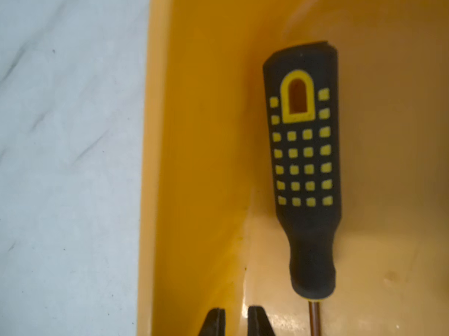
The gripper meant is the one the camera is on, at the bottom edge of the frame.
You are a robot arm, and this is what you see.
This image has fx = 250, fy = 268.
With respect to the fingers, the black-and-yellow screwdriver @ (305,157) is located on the right.
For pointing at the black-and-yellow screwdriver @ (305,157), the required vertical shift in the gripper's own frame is up.
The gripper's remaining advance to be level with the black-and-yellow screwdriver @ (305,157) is 2 centimetres.
